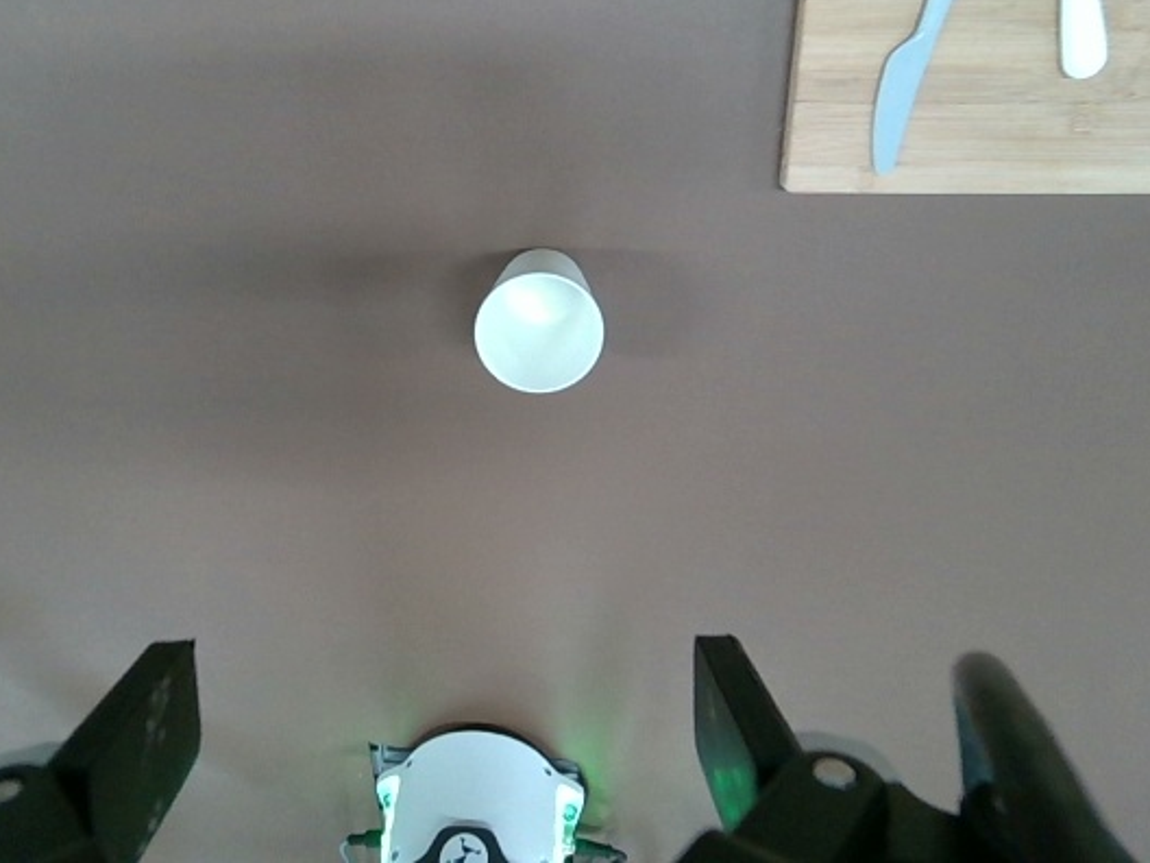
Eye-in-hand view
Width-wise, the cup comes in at 8 centimeters.
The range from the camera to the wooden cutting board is 50 centimeters.
